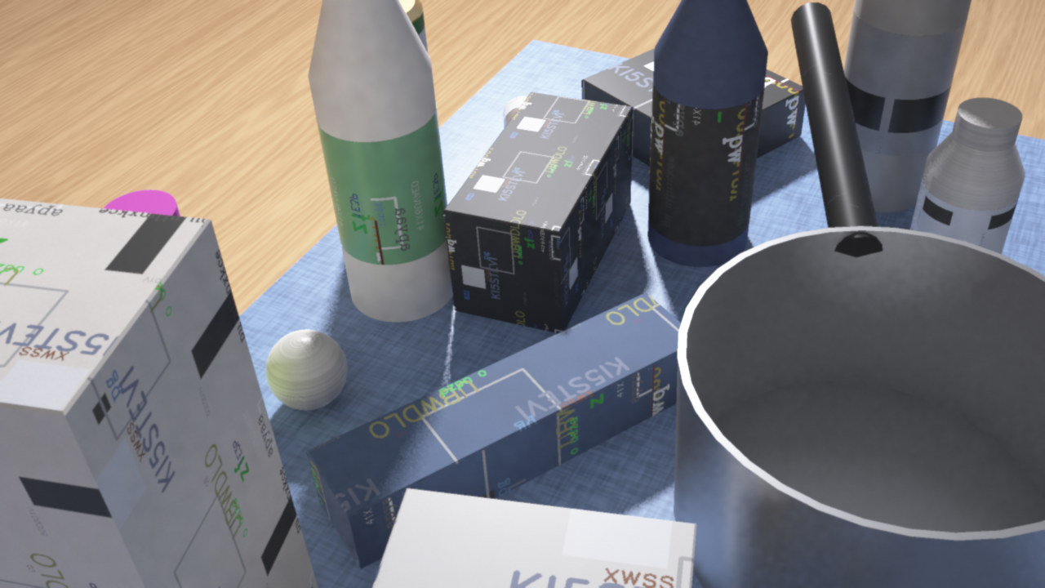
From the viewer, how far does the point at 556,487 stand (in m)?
0.487

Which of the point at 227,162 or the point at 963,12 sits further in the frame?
the point at 227,162

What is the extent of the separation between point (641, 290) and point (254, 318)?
8.50 inches

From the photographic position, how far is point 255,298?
171.7 cm

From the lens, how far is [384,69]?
490 mm

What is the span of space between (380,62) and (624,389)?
0.618 ft

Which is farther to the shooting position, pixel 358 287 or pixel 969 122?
pixel 358 287

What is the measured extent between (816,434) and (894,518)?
0.055 m

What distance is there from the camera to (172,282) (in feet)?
0.951

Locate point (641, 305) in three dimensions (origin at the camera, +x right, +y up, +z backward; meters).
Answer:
(0.059, -0.006, -0.526)

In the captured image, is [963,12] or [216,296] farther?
[963,12]

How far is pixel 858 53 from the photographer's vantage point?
0.591 meters

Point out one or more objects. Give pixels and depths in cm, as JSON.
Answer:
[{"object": "bottle", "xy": [973, 176], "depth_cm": 52.5}]

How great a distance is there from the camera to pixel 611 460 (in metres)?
0.498

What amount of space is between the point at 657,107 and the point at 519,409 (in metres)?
0.187

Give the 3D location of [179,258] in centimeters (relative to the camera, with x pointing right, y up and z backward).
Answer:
(-9.5, 1.0, -29.3)

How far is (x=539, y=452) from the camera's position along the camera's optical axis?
48.2 centimetres

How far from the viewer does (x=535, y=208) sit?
53.8cm
